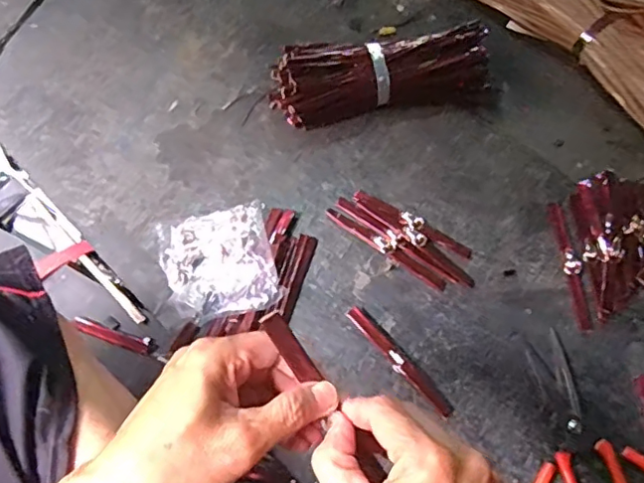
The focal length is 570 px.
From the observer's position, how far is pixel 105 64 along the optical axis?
27.76 inches

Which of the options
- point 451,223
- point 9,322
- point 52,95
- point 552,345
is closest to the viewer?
point 9,322

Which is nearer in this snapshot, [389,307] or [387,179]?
[389,307]

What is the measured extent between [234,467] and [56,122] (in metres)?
0.54

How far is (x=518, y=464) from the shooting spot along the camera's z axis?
517 millimetres

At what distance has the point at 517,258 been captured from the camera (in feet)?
1.96

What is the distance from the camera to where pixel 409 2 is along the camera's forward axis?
30.81 inches

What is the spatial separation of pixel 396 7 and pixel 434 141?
237 mm

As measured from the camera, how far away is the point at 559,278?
1.922 feet

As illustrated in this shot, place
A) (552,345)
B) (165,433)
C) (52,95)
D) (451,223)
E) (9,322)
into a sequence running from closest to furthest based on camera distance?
(165,433) → (9,322) → (552,345) → (451,223) → (52,95)

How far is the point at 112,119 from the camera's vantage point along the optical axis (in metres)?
0.68

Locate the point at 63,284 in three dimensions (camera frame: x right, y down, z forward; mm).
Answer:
(-279, 47, 613)

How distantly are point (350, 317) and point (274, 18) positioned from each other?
1.355 feet

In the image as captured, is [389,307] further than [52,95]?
No

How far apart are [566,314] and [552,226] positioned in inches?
3.86

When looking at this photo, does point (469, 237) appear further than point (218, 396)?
Yes

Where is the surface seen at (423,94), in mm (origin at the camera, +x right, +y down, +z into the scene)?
(119, -171, 661)

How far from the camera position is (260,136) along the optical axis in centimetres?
67.3

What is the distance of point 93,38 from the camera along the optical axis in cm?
71.9

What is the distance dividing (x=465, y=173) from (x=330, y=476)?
0.43 m

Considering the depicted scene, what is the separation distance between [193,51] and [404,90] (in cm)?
26.9

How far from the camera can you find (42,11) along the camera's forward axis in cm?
74.6

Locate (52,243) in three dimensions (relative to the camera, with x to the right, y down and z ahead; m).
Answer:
(-0.304, 0.003, 0.640)
